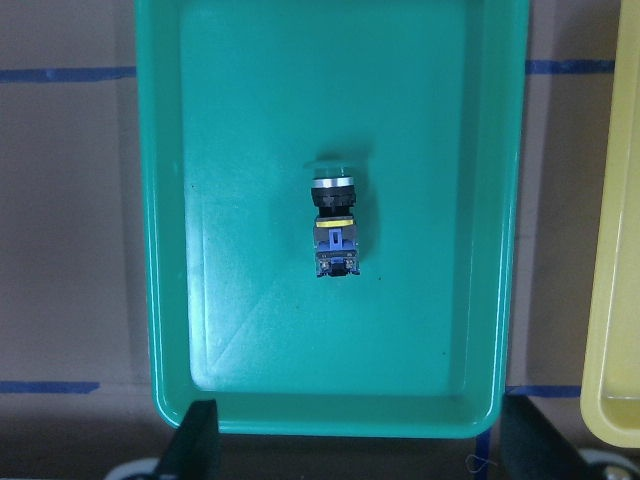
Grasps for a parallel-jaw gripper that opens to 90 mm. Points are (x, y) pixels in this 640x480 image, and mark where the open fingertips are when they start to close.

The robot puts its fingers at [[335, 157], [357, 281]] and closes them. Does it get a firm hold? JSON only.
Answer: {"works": true}

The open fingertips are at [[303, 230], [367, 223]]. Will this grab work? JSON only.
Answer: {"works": true}

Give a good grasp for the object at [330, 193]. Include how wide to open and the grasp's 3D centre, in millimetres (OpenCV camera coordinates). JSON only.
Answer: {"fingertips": [[300, 224], [370, 219]], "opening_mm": 50, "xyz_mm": [10, -13, 327]}

